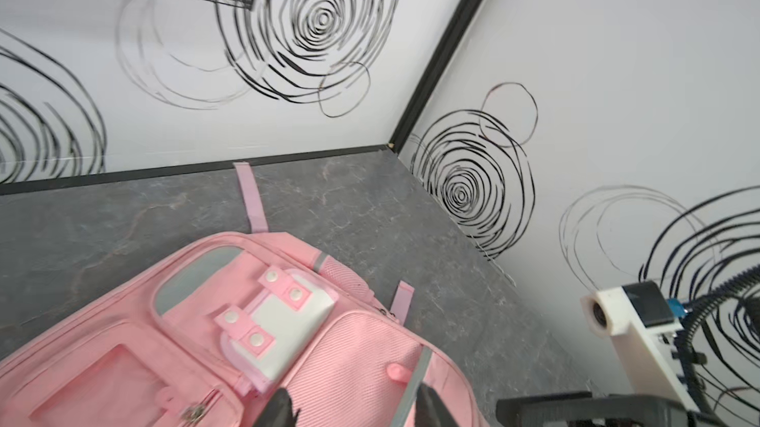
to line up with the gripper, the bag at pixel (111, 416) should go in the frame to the right.
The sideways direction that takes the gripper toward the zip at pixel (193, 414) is left.
